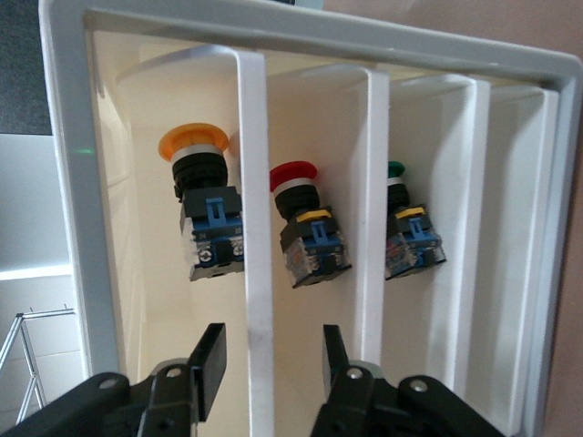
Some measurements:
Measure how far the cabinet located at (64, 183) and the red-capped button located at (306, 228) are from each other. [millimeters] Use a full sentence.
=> The 3D distance between the cabinet located at (64, 183) and the red-capped button located at (306, 228) comes to 128 mm.
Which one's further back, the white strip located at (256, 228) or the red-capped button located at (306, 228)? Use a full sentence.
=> From the camera's viewpoint, the farther of the white strip located at (256, 228) and the red-capped button located at (306, 228) is the red-capped button.
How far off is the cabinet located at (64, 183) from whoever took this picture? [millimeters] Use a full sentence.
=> Seen from the camera, the cabinet located at (64, 183) lies at a depth of 126 mm.
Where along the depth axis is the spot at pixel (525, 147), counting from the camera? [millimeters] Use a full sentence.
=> In this image, the depth of the spot at pixel (525, 147) is roughly 235 mm.
